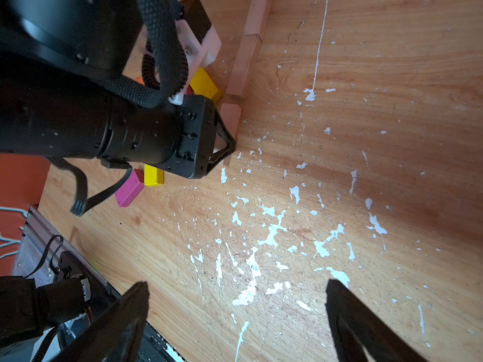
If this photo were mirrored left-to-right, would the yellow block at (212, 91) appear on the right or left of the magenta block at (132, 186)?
left

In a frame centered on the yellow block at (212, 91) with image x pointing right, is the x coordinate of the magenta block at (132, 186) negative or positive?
negative

